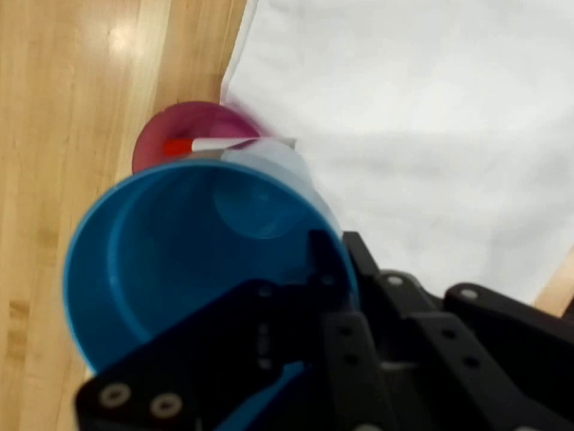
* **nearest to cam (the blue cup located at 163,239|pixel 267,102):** the blue cup located at 163,239
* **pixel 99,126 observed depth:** 39.7 cm
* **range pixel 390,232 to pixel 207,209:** 20.1 cm
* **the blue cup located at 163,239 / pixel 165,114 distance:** 18.0 cm
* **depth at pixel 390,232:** 38.8 cm
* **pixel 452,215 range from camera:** 37.7 cm
